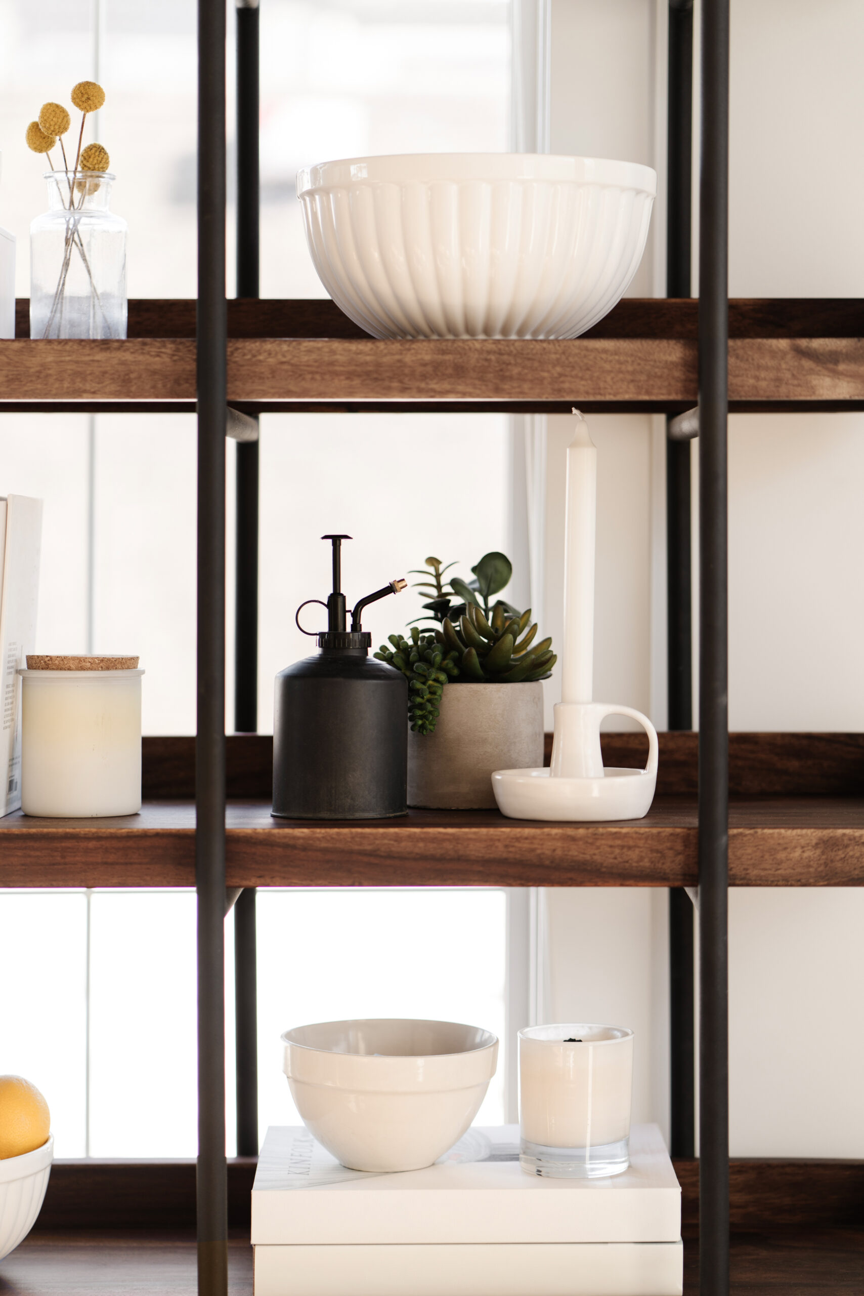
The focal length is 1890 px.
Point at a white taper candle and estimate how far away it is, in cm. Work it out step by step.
Location: (579, 568)
Opposite edges: (576, 700), (582, 417)
Span in the image = sqrt((582 - 576)**2 + (700 - 417)**2) = 283 px
Actual span ~ 19.1 cm
Distance = focal length * actual span / span in the image = 1890 * 19.1 / 283 = 127.6 cm
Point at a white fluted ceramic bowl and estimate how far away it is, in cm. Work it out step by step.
Location: (476, 241)
Opposite edges: (307, 241), (644, 241)
Span in the image = 644 - 307 = 337 px
Actual span ~ 21.8 cm
Distance = focal length * actual span / span in the image = 1890 * 21.8 / 337 = 122.3 cm
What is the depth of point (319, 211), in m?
1.244
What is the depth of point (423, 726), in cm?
131.8
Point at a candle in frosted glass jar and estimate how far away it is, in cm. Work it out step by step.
Location: (81, 736)
Opposite edges: (79, 818), (82, 657)
Span in the image = sqrt((82 - 79)**2 + (818 - 657)**2) = 161 px
Actual span ~ 10.8 cm
Distance = focal length * actual span / span in the image = 1890 * 10.8 / 161 = 126.8 cm
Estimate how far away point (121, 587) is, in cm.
165.5
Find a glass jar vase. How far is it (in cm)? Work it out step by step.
Location: (78, 259)
Opposite edges: (77, 336), (79, 171)
Span in the image = sqrt((79 - 77)**2 + (336 - 171)**2) = 165 px
Actual span ~ 11.5 cm
Distance = focal length * actual span / span in the image = 1890 * 11.5 / 165 = 131.7 cm
